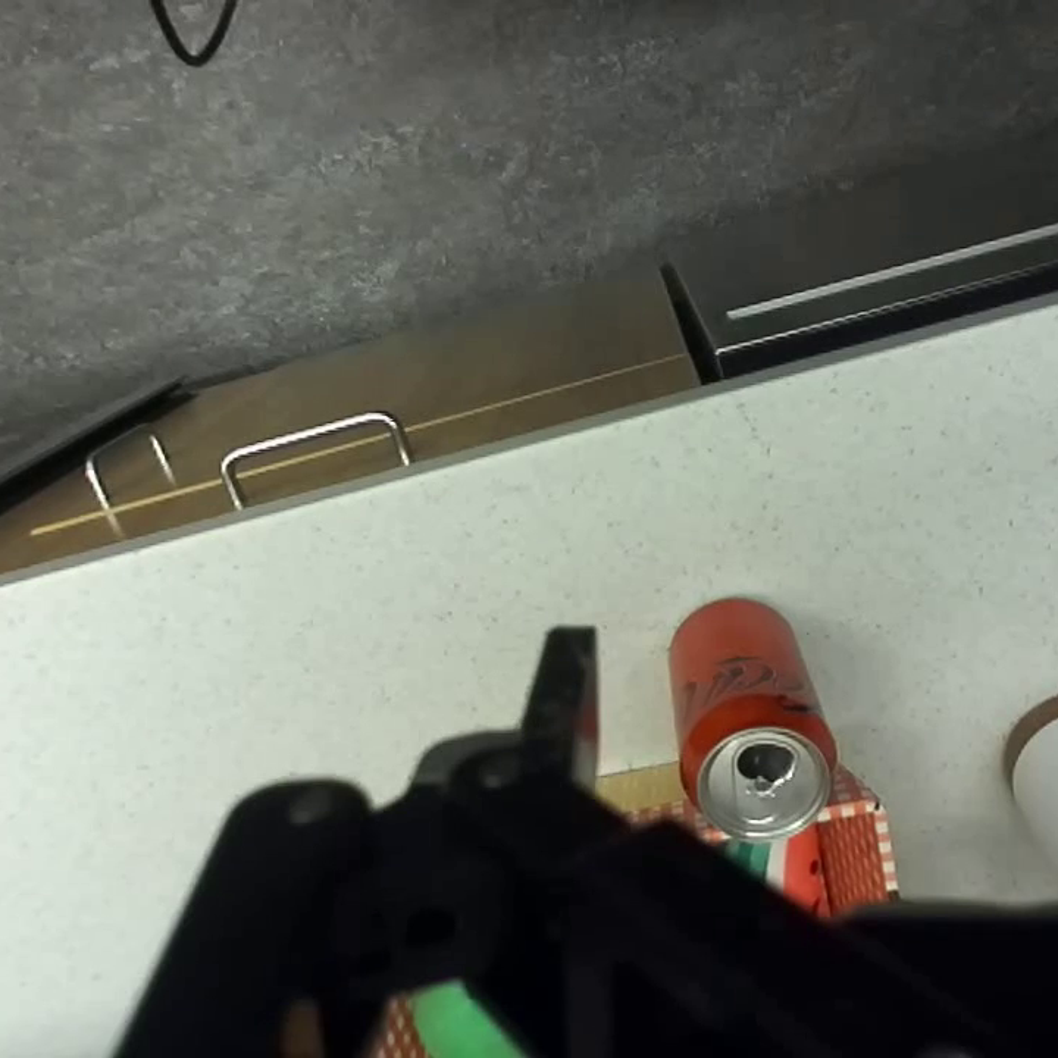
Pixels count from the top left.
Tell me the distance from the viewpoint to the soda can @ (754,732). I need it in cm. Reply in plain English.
The distance between the lens and the soda can @ (754,732) is 43.7 centimetres.
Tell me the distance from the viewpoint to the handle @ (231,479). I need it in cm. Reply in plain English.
The distance between the lens and the handle @ (231,479) is 63.5 centimetres.
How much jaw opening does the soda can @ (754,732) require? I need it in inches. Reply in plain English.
To grasp the soda can @ (754,732), the gripper must open about 2.4 inches.
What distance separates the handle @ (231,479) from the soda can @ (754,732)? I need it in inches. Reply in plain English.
distance from the handle @ (231,479) to the soda can @ (754,732) is roughly 14.6 inches
